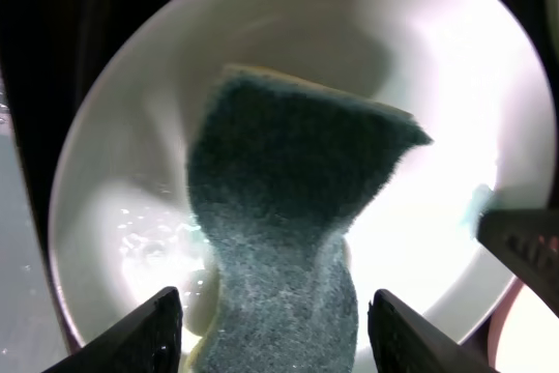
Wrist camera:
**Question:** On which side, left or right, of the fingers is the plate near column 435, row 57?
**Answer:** right

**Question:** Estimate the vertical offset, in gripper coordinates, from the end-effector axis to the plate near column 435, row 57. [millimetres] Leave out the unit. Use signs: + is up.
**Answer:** 61

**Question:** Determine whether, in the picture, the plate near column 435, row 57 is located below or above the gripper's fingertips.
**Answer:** above

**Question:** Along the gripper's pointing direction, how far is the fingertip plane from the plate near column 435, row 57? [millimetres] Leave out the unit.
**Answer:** 61

